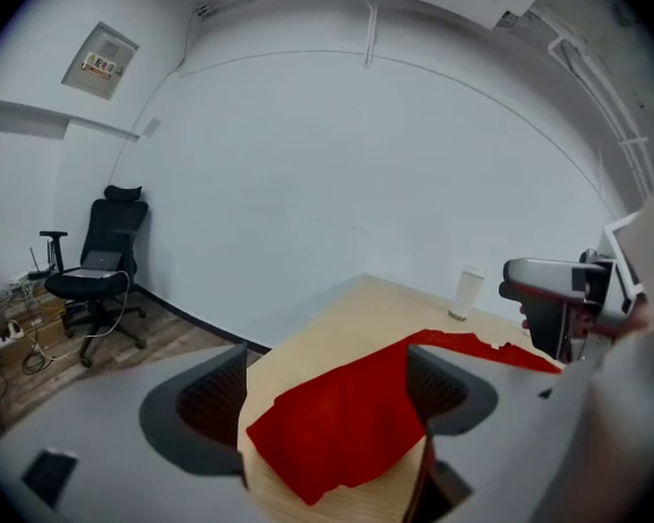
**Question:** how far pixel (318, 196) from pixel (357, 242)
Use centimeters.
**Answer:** 31.6 centimeters

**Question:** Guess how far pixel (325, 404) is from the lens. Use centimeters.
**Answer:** 15.5 centimeters

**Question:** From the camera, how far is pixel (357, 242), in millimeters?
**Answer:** 904 millimeters

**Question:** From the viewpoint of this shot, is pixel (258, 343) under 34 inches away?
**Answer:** No

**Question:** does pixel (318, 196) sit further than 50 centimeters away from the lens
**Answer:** Yes

